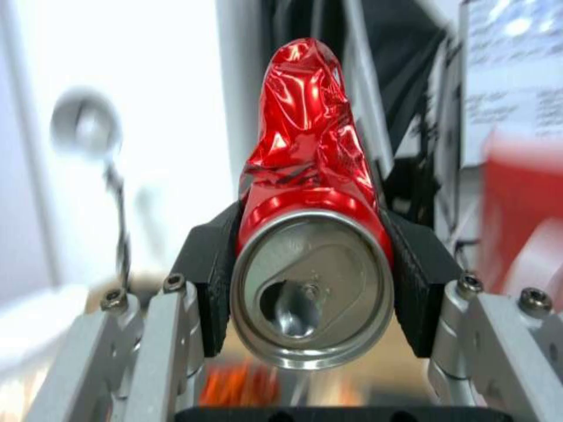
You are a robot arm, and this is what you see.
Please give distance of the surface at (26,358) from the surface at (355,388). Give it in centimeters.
32.1

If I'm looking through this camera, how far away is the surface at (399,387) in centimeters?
23.8

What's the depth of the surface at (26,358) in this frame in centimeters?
28.2

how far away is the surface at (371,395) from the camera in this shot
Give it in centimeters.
23.5

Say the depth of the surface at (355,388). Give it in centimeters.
24.0

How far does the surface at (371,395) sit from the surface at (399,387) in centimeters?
2.4

